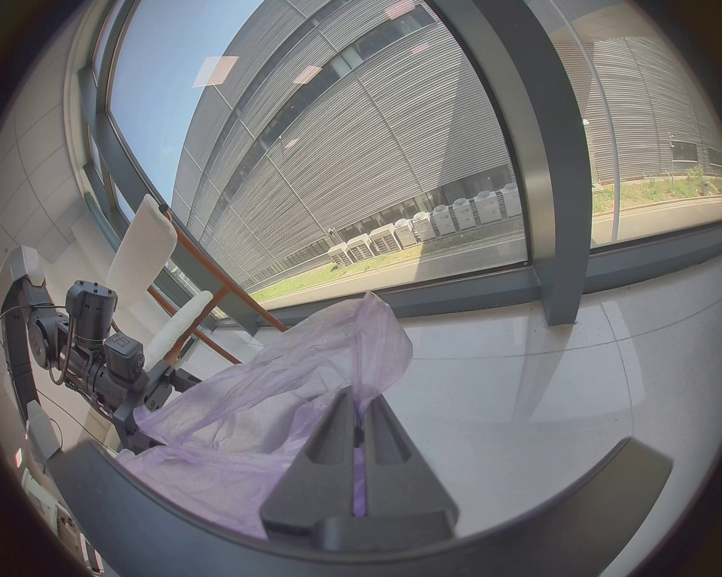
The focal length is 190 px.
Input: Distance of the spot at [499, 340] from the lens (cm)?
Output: 36.2 centimeters
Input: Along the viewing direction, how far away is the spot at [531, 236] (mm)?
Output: 327 millimeters
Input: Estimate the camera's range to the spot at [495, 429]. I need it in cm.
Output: 25.0 centimeters
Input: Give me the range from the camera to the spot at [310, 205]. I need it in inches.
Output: 20.6 inches
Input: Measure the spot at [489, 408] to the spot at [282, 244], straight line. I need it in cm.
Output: 77.2 centimeters
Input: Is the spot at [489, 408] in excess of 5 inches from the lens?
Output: Yes
